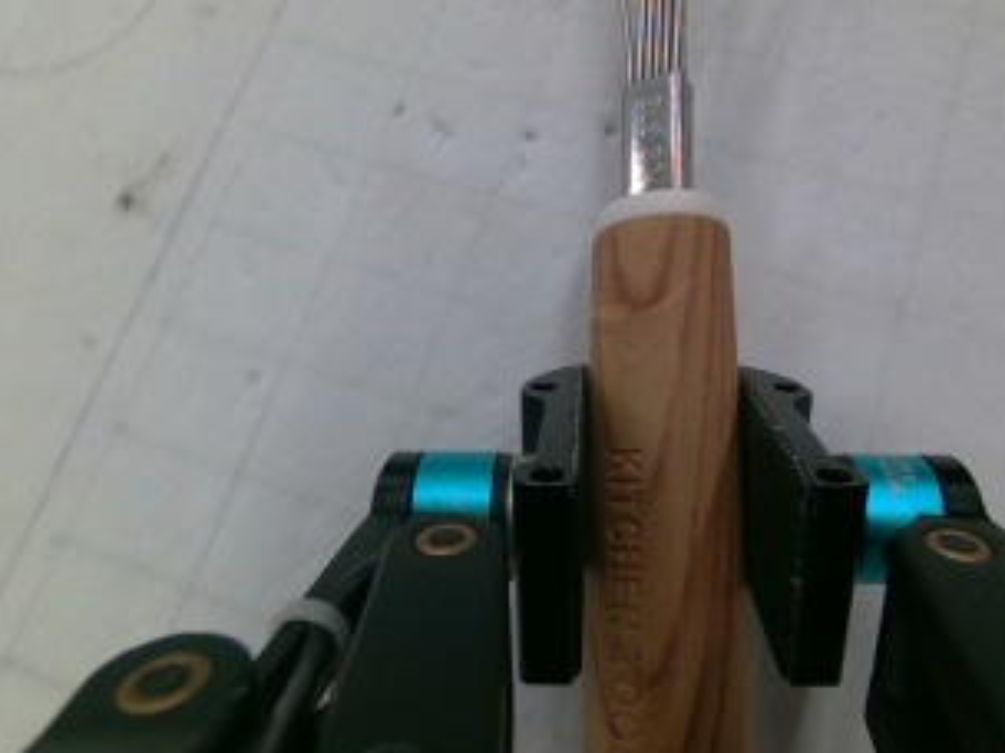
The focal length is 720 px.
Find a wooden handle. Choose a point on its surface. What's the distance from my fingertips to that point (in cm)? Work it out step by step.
Where the fingertips would meet: at (657, 437), depth: about 11.2 cm
Wooden handle: at (659, 315), depth: about 8.4 cm
Forward = object depth - fingertip depth = 8.4 - 11.2 = -2.8 cm
Right of the fingertips: about -0.2 cm
Down from the fingertips: about -1.6 cm
Distance = sqrt(forward^2 + right^2 + down^2) = sqrt((-2.8)^2 + (-0.2)^2 + (-1.6)^2) = 3.2 cm
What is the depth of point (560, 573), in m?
0.070
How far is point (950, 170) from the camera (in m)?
0.121
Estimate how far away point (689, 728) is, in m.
0.075
